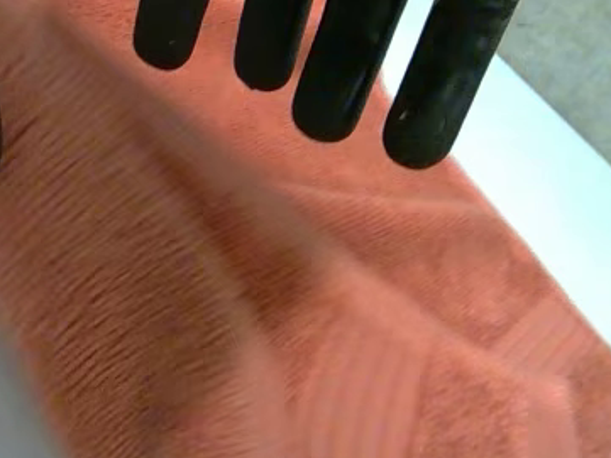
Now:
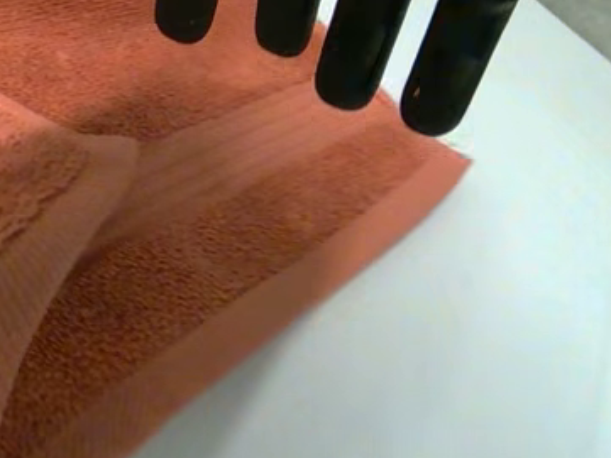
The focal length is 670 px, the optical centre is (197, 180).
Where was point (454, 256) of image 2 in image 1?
out of view
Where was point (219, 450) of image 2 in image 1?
out of view
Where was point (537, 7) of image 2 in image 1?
out of view
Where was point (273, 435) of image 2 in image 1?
out of view
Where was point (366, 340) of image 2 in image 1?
out of view
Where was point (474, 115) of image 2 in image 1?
out of view
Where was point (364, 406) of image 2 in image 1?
out of view
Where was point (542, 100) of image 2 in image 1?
out of view
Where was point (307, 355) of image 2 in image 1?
out of view
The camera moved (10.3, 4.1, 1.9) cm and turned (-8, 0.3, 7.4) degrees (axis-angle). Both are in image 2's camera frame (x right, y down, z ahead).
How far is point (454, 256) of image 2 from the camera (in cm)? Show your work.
Match in image 1: out of view, so can't triangulate
Depth ~ 26.0 cm
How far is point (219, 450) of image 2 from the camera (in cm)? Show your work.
Match in image 1: out of view, so can't triangulate
Depth ~ 16.6 cm
